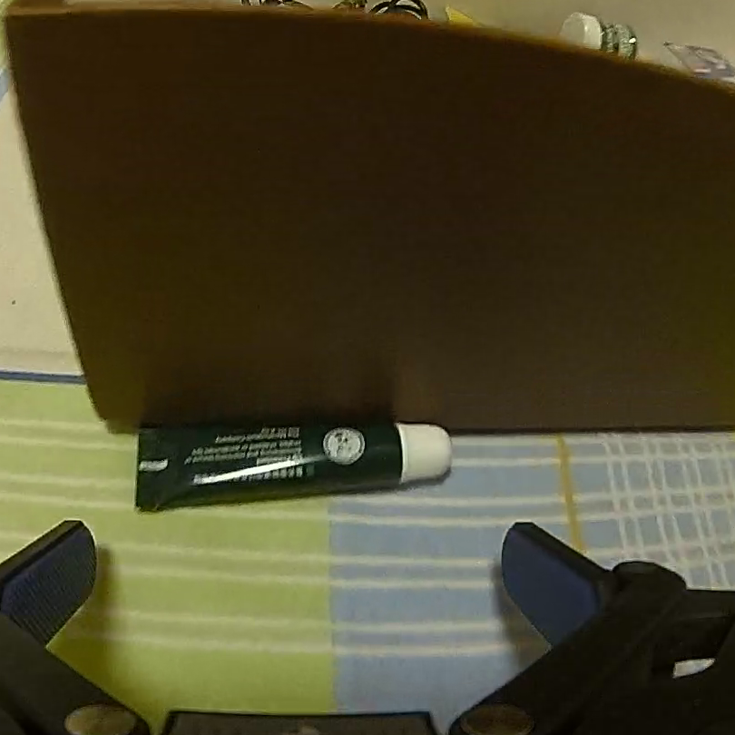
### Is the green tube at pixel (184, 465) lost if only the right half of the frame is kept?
Yes

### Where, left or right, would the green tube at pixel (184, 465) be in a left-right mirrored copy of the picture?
Right

